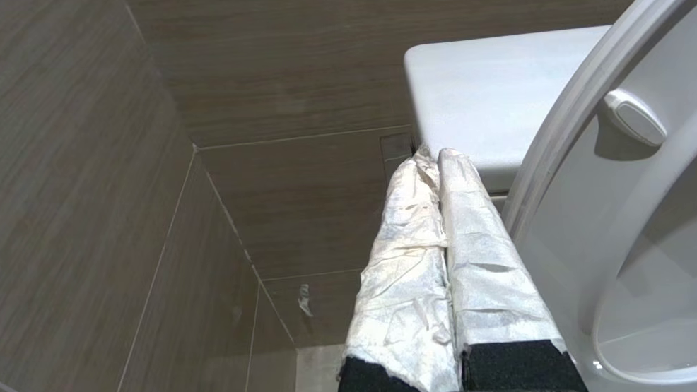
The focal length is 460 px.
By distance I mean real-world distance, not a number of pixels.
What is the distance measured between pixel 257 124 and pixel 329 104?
0.332 feet

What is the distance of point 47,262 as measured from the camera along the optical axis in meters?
0.35

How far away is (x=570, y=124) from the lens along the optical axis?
0.24m

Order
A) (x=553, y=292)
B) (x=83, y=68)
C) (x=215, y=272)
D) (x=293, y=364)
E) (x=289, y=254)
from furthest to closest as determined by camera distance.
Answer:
1. (x=293, y=364)
2. (x=289, y=254)
3. (x=215, y=272)
4. (x=83, y=68)
5. (x=553, y=292)

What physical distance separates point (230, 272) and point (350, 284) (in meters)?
0.24

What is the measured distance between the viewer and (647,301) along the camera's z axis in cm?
40.4

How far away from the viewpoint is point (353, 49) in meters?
0.59

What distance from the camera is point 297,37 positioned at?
1.866 feet

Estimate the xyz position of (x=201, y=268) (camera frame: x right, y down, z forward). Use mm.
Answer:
(-193, 97, 636)

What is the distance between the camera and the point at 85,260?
0.39m

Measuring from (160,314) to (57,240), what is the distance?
17.8 cm

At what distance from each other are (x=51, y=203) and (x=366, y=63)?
38.8 cm

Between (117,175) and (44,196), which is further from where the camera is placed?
(117,175)

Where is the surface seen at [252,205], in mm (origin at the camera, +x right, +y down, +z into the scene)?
(-146, 16, 732)

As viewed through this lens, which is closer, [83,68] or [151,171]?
[83,68]

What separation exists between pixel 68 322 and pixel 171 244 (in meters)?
0.20

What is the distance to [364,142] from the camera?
67.9 centimetres

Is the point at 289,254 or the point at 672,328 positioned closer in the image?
the point at 672,328

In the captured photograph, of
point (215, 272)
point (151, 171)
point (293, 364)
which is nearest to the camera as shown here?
point (151, 171)

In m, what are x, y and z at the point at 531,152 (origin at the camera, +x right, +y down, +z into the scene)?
(0.108, -0.025, 0.263)

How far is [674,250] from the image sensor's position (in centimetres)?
37.7

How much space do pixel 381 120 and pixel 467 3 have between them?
0.19 meters

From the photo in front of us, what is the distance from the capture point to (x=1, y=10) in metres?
0.32
